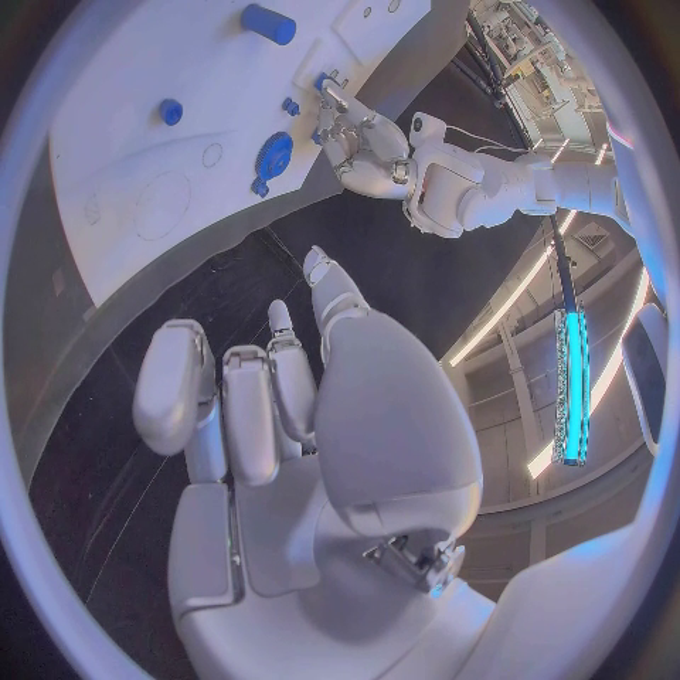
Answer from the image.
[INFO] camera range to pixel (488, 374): 2.08 meters
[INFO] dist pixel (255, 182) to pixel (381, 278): 0.86 meters
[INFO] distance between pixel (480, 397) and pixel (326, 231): 2.56 meters
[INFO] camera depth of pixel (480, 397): 2.06 meters
